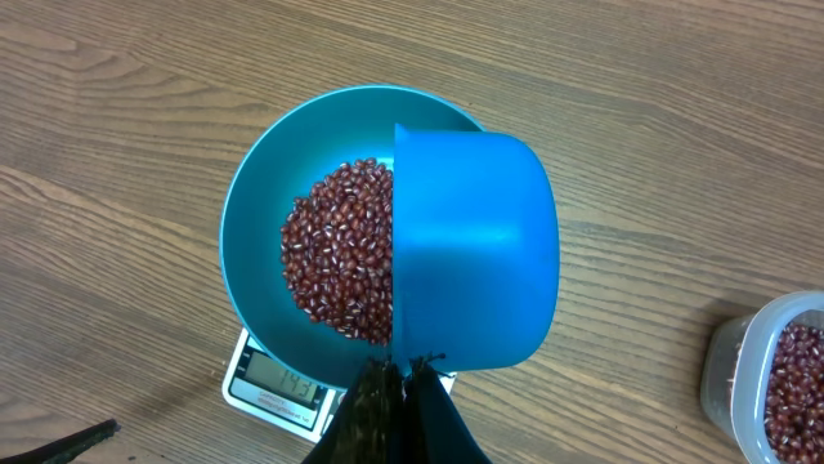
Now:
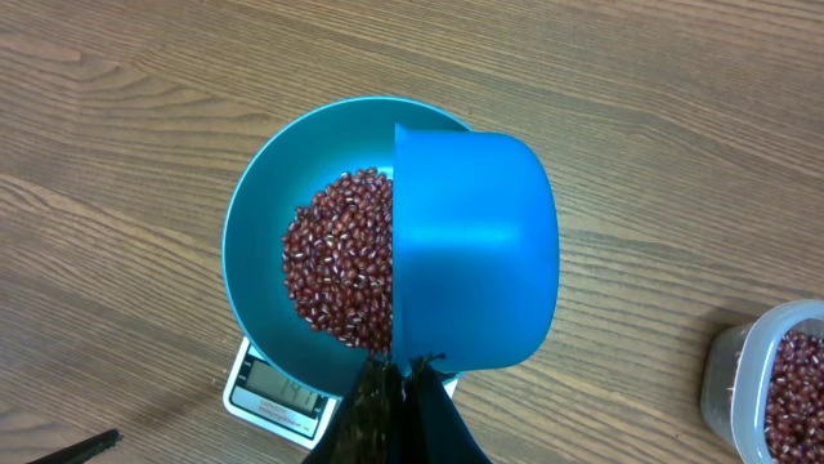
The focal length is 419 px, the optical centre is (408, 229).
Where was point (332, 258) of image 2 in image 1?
[331, 249]
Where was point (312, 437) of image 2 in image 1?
[311, 428]
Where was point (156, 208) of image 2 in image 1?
[154, 199]
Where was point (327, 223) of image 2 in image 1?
[326, 214]
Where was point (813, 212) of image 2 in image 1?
[815, 203]
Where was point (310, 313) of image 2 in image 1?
[309, 304]
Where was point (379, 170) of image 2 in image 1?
[378, 161]
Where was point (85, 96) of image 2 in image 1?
[81, 85]
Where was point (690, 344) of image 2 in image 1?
[690, 336]
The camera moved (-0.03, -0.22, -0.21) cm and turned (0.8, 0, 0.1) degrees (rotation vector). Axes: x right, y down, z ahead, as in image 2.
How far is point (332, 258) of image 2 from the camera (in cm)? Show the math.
Same point in image 1: (331, 249)
Lens distortion: small
With the camera's turn undone = (331, 249) rotated by (-0.8, 0, -0.1) degrees = (331, 255)
Shift in y = 255 - 258 = -3 px, too small to triangulate
Depth by eye ≈ 26.7 cm
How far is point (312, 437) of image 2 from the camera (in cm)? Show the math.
Same point in image 1: (311, 428)
Lens distortion: small
With the camera's turn undone = (311, 428) rotated by (-0.8, 0, -0.1) degrees = (311, 435)
Shift in y = 435 - 437 = -2 px, too small to triangulate
Depth by eye ≈ 29.2 cm
